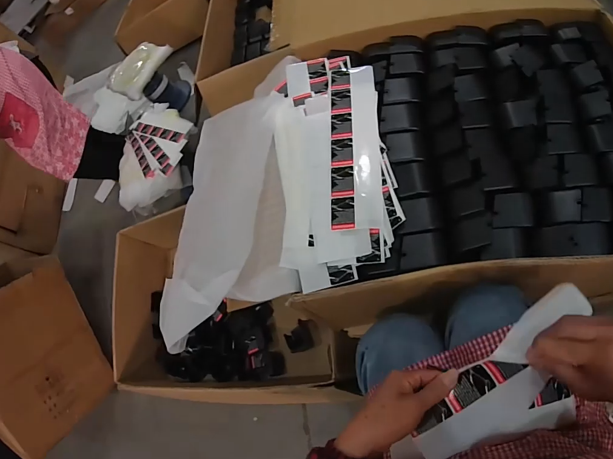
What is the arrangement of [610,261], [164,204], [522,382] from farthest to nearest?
[164,204] > [610,261] > [522,382]

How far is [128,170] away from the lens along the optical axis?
1.068 metres

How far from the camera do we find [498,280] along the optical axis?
1.491 ft

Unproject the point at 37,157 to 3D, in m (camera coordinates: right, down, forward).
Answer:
(-0.890, -0.253, 0.984)

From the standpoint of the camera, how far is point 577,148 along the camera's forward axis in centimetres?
45.5

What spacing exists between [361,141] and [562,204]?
32.2 centimetres

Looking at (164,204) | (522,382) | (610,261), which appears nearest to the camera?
(522,382)

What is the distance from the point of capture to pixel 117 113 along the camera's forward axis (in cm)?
162.6

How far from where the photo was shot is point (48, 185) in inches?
60.65

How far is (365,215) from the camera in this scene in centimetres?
52.7

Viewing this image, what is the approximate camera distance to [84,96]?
164.5 centimetres

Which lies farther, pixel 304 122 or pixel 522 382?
pixel 304 122

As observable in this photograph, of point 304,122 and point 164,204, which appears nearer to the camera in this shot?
point 304,122

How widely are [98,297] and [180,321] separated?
1201 millimetres

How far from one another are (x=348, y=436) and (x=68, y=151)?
121.4 cm

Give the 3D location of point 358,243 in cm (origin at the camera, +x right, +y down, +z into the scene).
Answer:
(7.3, 1.9, 52.0)

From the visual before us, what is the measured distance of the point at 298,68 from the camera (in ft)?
2.196

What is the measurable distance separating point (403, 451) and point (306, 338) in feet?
1.797

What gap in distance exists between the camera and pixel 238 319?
106.9 cm

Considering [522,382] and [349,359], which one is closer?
[522,382]

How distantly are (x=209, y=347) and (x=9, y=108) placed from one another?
0.980 m

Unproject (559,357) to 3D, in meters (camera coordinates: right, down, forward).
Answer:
(0.219, 0.108, 0.253)

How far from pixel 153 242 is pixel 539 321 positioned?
3.491 ft
